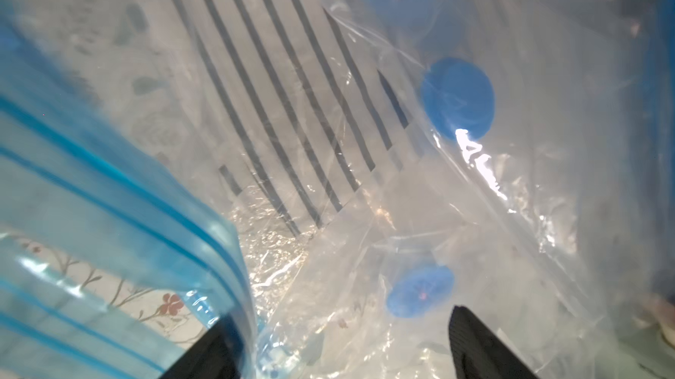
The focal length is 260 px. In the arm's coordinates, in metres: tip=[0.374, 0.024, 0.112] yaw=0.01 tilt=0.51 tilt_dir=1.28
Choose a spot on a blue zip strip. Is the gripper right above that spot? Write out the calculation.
Blue zip strip: at (69, 350)
Going straight down, the gripper lands at: (333, 251)
Error right in the picture ≈ -0.176 m
Error up in the picture ≈ -0.057 m
Picture right, in the arm's axes = (cos(yaw), sin(yaw)) = (cos(0.01), sin(0.01)) = (1.000, 0.010)
Picture up, in the arm's axes = (-sin(yaw), cos(yaw)) = (-0.010, 1.000)
Move = error right · picture right + error up · picture up = -0.176 · (1.000, 0.010) + (-0.057) · (-0.010, 1.000) = (-0.175, -0.059) m
New position = tip + move = (0.374, 0.024) + (-0.175, -0.059) = (0.199, -0.035) m
Length of the move = √((-0.175)² + (-0.059)²) = 0.185 m
Lined up (within 0.02 m)? 0.185 ≥ 0.02, so no
